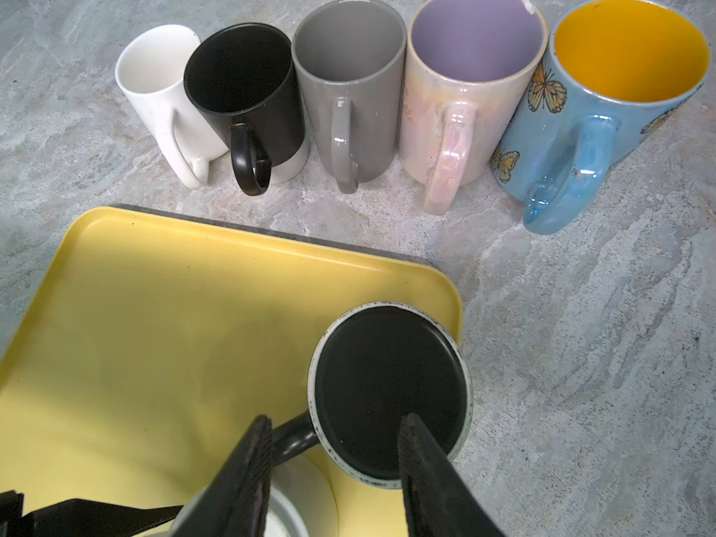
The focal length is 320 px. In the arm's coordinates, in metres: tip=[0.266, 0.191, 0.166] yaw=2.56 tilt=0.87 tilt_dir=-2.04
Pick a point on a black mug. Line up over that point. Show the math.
Black mug: at (389, 393)
Going straight down, the gripper lands at: (347, 417)
Error right in the picture ≈ 0.020 m
Error up in the picture ≈ 0.010 m
Picture right, in the arm's axes = (cos(yaw), sin(yaw)) = (cos(2.56), sin(2.56)) = (-0.836, 0.549)
Picture up, in the arm's axes = (-sin(yaw), cos(yaw)) = (-0.549, -0.836)
Move = error right × picture right + error up × picture up = 0.020 × (-0.836, 0.549) + 0.010 × (-0.549, -0.836) = (-0.022, 0.003) m
New position = tip + move = (0.266, 0.191) + (-0.022, 0.003) = (0.244, 0.194) m
Distance to move = √((-0.022)² + 0.003²) = 0.022 m
Lined up before the move (within 0.02 m)? 0.022 ≥ 0.02, so no
